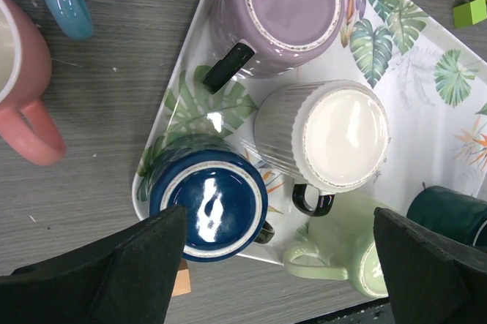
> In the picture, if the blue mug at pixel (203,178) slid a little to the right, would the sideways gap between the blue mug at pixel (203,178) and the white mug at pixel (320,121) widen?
no
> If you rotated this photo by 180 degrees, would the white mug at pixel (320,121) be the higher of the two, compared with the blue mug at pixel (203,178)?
no
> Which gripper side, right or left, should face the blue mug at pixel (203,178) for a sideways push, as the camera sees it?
left
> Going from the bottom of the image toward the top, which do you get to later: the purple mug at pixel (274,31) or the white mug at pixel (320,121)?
the purple mug
